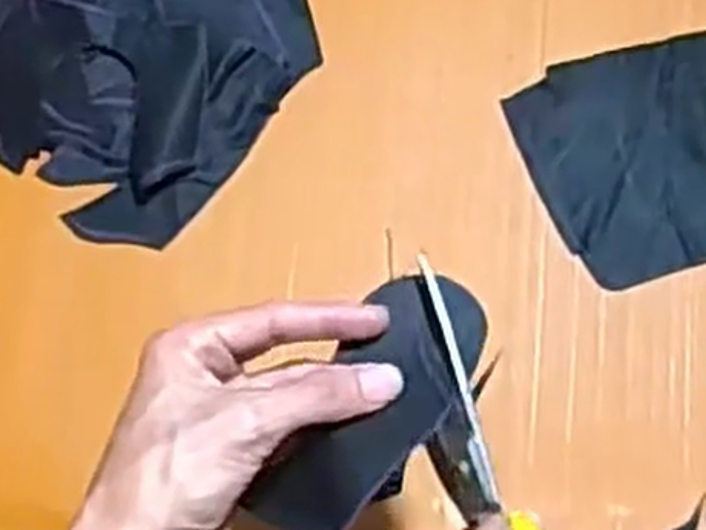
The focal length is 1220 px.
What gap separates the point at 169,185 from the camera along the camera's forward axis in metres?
0.769

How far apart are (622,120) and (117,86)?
1.058ft

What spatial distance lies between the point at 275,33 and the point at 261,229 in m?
0.129

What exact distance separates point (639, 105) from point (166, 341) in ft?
1.308

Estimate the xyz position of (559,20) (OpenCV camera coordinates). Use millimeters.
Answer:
(136, -161, 790)

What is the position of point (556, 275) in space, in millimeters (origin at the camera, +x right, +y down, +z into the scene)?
(125, 6, 743)

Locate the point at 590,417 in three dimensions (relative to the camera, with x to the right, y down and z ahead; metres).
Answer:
(0.140, 0.089, 0.722)

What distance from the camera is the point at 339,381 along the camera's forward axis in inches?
19.38

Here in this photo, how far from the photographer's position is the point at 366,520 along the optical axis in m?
0.696

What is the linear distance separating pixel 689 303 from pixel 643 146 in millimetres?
103

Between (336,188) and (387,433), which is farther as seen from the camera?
(336,188)

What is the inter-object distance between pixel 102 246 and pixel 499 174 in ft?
0.842

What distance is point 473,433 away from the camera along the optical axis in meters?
0.492

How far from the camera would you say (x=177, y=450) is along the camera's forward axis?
46.0 cm

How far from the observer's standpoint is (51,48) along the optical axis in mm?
776

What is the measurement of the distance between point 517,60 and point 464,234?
12.5 centimetres

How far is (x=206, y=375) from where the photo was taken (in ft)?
1.624

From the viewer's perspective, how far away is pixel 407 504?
69.8 centimetres

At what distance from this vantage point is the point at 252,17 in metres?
0.777
